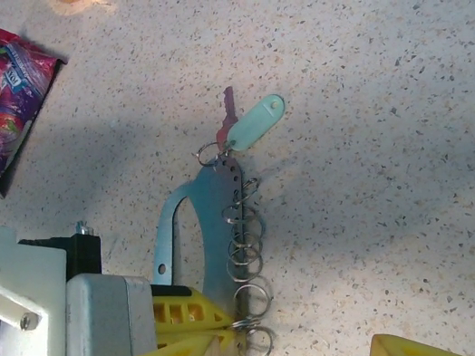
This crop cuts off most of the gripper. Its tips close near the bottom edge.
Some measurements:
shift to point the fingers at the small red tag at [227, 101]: 2.0 inches left and 1.4 inches up
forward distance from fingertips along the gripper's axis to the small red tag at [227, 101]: 8.3 inches
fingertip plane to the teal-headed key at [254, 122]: 7.5 inches
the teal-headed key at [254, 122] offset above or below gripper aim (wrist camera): 0.9 inches up
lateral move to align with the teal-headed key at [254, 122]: 1.1 inches left
